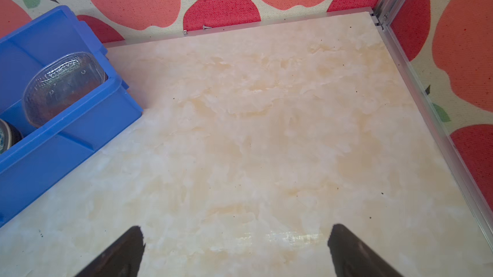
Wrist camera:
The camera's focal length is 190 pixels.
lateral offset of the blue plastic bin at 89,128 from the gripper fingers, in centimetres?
left 22.0 centimetres
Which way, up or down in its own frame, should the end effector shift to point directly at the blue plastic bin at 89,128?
down
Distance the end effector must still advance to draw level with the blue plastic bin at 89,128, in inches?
about 8.0 inches
